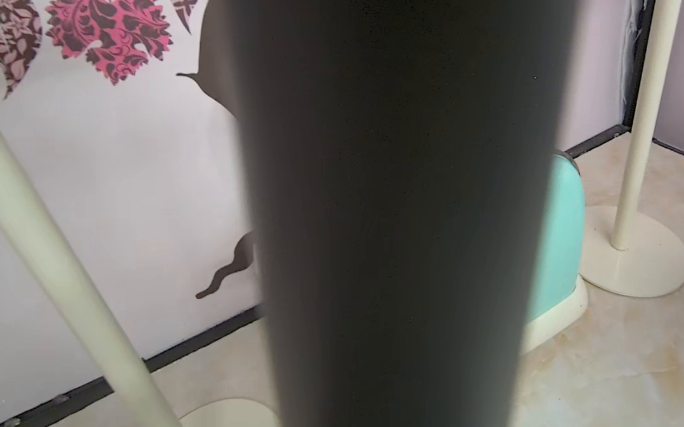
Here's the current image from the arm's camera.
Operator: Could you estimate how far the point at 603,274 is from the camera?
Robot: Its depth is about 450 millimeters.
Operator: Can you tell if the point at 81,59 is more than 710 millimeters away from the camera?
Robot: No.
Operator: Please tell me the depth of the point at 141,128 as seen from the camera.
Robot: Looks like 403 millimeters.
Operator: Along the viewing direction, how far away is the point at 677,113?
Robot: About 634 millimeters.
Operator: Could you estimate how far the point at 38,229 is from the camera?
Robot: About 219 millimeters.
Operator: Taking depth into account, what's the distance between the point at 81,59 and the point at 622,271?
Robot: They're about 560 millimeters apart.
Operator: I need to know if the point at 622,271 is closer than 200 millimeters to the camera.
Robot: No.
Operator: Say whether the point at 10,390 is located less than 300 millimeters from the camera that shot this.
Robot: No.
